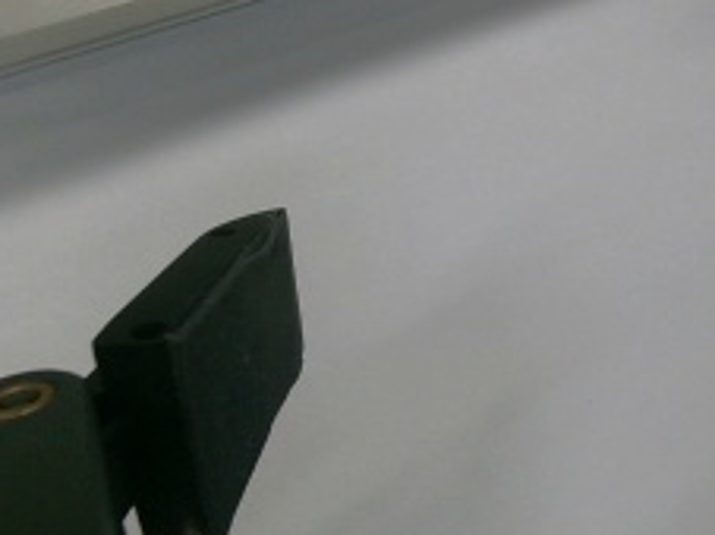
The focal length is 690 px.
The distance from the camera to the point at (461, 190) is 22 cm.
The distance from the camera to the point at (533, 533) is 16 cm.
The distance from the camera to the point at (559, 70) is 25 cm.
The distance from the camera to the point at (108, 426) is 8 cm.
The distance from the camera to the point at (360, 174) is 22 cm.
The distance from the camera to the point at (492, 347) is 19 cm.
